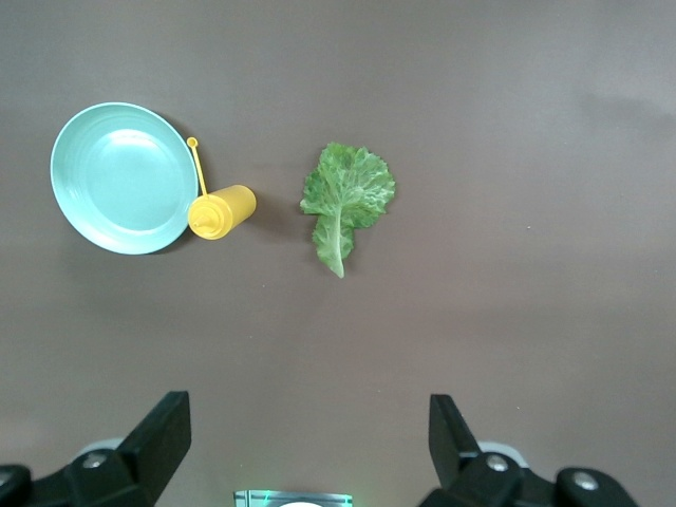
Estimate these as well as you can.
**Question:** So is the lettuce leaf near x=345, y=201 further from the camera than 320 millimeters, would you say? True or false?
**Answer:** True.

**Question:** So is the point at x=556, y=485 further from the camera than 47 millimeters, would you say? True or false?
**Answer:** True.

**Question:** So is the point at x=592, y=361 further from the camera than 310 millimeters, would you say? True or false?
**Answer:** True.

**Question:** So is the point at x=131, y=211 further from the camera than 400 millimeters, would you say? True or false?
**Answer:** True.

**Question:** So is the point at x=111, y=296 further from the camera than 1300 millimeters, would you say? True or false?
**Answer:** False.

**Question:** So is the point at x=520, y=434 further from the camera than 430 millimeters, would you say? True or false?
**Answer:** True.

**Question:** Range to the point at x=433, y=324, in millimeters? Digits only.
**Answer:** 598

